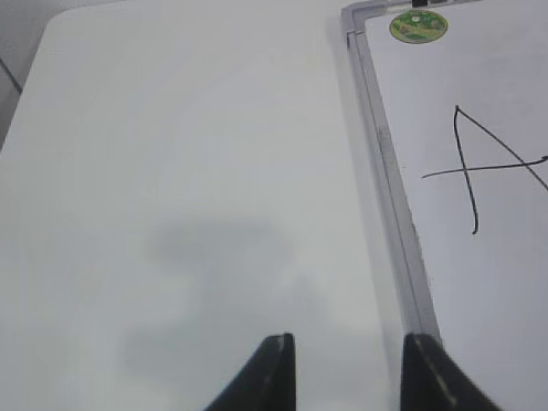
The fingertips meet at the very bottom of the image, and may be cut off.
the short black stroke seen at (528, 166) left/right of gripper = Right
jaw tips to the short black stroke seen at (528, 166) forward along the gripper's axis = 33.7 cm
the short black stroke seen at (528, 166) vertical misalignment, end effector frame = Down by 3.5 cm
